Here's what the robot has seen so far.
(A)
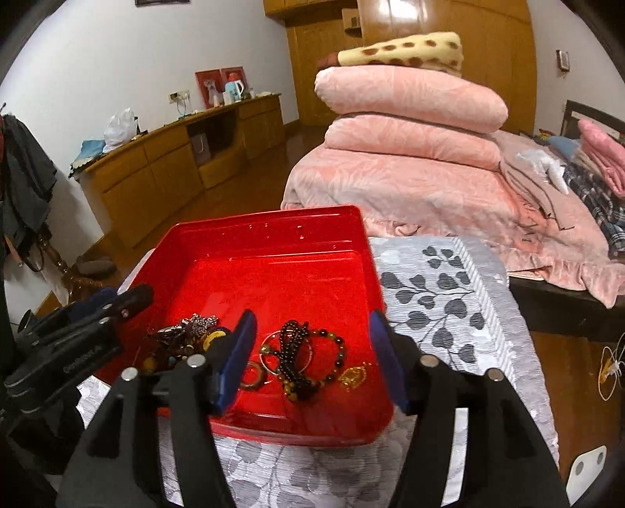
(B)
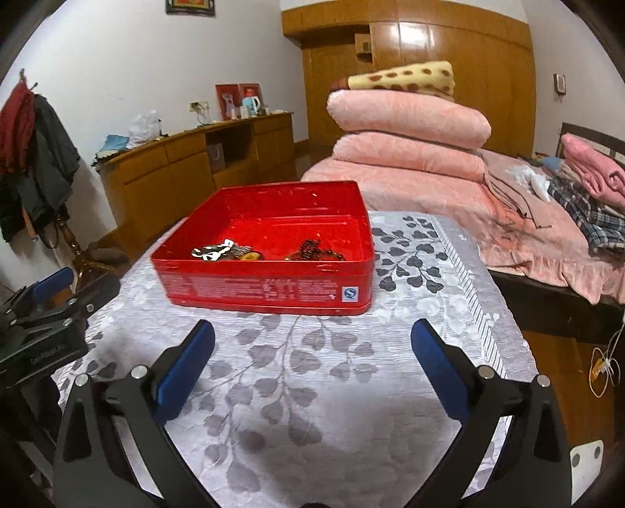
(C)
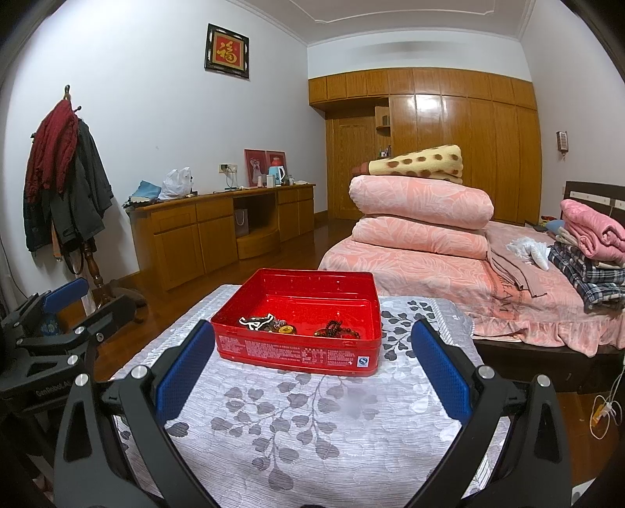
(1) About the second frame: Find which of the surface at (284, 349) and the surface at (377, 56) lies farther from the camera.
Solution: The surface at (377, 56)
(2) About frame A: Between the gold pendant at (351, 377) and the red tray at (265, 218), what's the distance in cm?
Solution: About 19.9 cm
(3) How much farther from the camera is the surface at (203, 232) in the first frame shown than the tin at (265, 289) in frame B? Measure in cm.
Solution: 6.8 cm
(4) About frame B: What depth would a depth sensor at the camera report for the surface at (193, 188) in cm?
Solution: About 162.0 cm
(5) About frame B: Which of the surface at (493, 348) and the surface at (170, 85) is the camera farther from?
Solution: The surface at (170, 85)
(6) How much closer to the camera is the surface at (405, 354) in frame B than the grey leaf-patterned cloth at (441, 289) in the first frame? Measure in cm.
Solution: 4.7 cm
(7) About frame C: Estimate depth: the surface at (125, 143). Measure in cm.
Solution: About 130.6 cm
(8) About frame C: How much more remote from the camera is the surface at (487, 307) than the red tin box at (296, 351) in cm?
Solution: About 36.2 cm
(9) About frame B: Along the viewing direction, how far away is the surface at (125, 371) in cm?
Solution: About 17.6 cm
